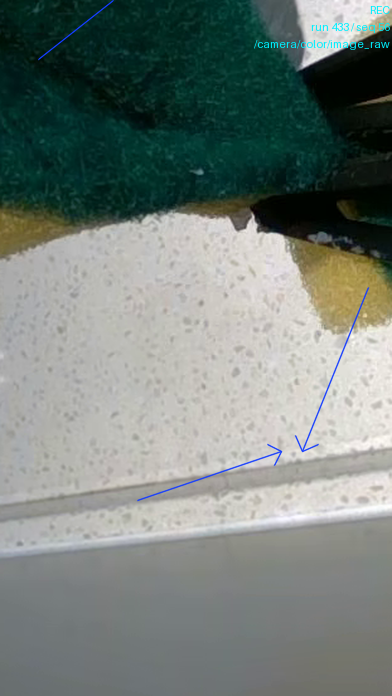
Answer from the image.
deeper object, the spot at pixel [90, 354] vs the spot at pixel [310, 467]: spot at pixel [90, 354]
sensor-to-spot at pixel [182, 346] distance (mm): 373
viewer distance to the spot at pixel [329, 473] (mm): 307
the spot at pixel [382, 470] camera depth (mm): 287
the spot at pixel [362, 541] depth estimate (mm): 257
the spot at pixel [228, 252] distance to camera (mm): 356
